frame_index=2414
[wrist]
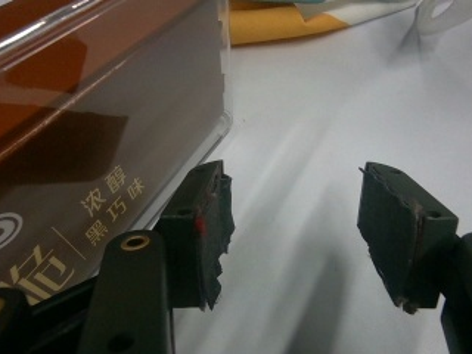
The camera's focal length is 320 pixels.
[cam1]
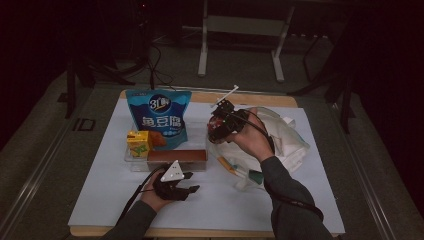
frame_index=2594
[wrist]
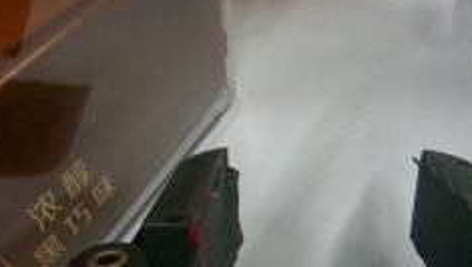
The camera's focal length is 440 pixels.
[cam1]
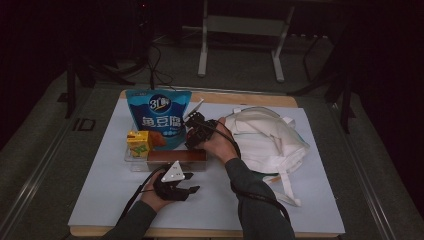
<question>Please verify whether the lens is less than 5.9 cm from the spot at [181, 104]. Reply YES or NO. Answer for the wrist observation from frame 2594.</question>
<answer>NO</answer>
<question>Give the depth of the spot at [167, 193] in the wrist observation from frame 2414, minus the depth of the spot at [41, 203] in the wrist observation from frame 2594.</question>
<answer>2.7 cm</answer>
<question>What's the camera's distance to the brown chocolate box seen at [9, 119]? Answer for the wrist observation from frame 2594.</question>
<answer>8.0 cm</answer>
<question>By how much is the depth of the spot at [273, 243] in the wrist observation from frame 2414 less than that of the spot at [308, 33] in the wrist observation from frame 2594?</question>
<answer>5.7 cm</answer>
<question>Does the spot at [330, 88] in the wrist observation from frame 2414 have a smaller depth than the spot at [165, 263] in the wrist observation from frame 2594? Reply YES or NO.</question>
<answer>NO</answer>
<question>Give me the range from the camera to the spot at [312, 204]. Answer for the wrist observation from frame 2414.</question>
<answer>13.1 cm</answer>
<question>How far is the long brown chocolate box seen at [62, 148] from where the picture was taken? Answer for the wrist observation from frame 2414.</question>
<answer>8.1 cm</answer>
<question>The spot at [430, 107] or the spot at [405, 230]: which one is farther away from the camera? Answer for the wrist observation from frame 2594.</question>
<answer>the spot at [430, 107]</answer>
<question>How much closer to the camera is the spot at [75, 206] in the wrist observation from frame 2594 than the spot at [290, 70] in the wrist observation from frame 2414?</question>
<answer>7.6 cm</answer>
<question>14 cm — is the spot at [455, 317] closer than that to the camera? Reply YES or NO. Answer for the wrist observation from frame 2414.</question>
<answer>YES</answer>
